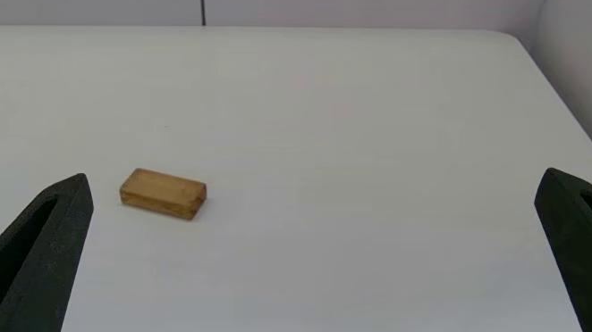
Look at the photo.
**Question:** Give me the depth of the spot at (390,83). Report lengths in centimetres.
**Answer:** 58cm

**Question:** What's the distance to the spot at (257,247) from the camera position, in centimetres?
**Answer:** 38cm

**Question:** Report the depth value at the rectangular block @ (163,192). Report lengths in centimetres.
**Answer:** 40cm

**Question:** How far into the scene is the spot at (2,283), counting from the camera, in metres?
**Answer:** 0.09m

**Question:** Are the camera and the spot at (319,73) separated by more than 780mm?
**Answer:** no

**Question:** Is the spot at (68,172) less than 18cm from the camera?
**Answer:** no

